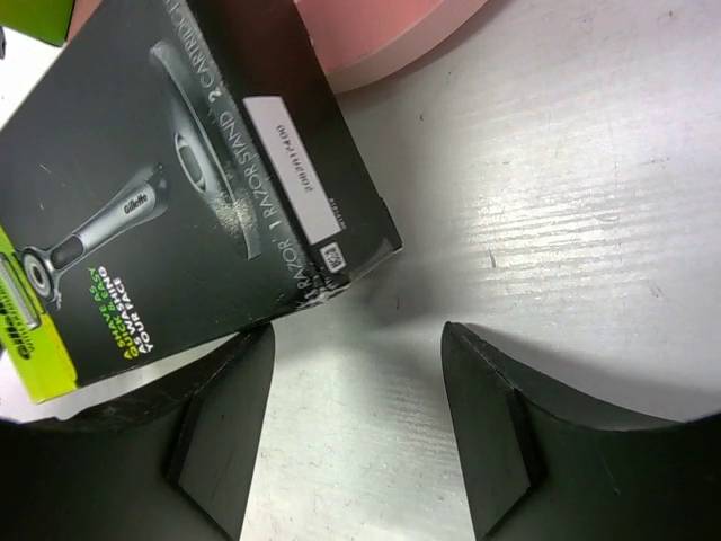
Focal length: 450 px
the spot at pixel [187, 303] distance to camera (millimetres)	134
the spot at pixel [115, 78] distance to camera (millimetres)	121
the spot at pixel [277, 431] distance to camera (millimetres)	197
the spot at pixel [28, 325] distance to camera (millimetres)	189
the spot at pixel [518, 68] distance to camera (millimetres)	141
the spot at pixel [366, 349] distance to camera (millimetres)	171
